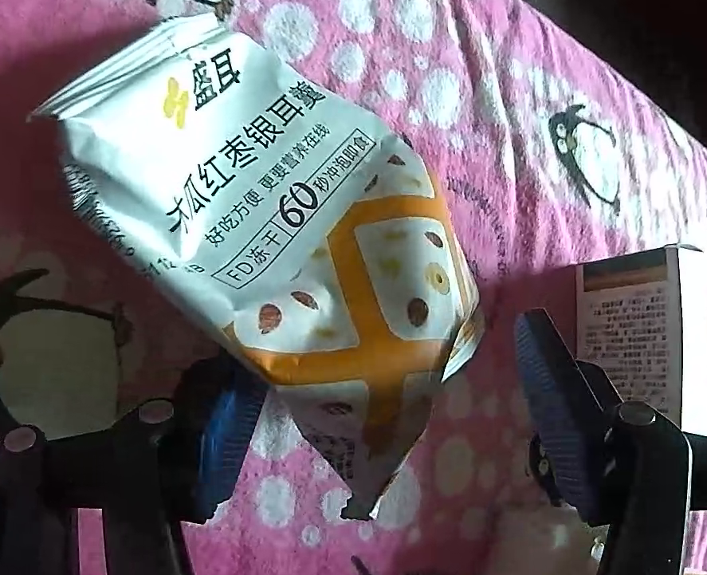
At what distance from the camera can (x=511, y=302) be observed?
174 mm

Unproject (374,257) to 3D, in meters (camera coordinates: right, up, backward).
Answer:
(0.004, 0.006, -0.101)

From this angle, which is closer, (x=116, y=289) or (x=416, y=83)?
(x=116, y=289)

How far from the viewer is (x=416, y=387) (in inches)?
3.83

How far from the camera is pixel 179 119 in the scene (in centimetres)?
9.6

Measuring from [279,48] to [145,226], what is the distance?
0.269 ft

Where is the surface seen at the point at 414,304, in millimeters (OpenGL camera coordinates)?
(12, -3, -98)

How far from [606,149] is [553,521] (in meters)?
0.171

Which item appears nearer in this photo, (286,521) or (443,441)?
(286,521)

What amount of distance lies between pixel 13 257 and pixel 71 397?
38 millimetres

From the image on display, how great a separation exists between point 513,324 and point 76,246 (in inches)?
5.73

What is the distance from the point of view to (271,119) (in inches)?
4.19

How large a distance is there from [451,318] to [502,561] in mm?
113

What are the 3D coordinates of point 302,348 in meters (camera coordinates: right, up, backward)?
(-0.010, -0.012, -0.094)

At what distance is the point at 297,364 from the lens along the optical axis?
0.093 m

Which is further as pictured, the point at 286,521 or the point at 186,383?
the point at 286,521

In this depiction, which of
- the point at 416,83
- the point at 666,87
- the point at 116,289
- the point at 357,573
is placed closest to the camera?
the point at 116,289

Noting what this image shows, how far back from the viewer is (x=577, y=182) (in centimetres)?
19.6

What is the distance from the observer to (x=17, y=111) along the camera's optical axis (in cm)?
10.5

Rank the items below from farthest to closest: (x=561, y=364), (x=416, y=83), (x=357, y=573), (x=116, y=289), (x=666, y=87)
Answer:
(x=666, y=87)
(x=416, y=83)
(x=357, y=573)
(x=116, y=289)
(x=561, y=364)

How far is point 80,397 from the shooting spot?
0.365 ft

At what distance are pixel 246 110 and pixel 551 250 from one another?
0.440ft

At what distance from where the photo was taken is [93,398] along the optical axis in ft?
0.370
